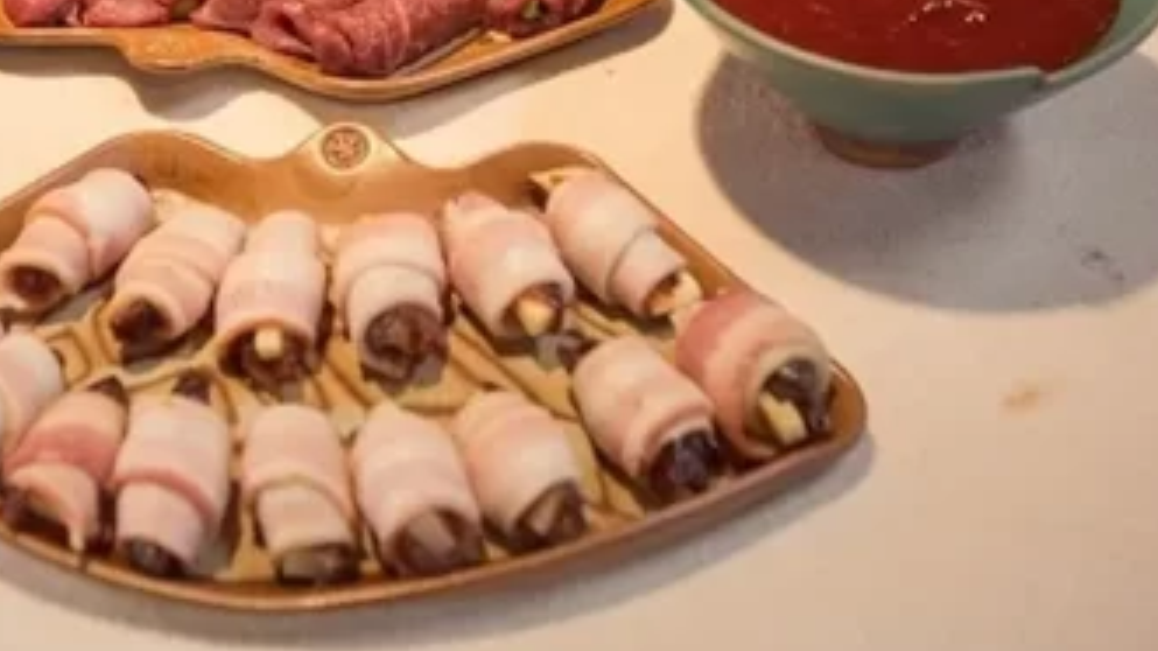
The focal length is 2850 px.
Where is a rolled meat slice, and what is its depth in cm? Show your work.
Pixel: (173, 481)
Opposite edges: (159, 575), (190, 372)
Apparent size = √((190 − 159)² + (575 − 372)²) = 205 px
True size ≈ 5.2 cm
Distance = focal length × true size / apparent size = 2850 × 5.2 / 205 = 72.3 cm
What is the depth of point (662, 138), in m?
0.837
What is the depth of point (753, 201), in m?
0.815
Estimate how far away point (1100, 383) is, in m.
0.758
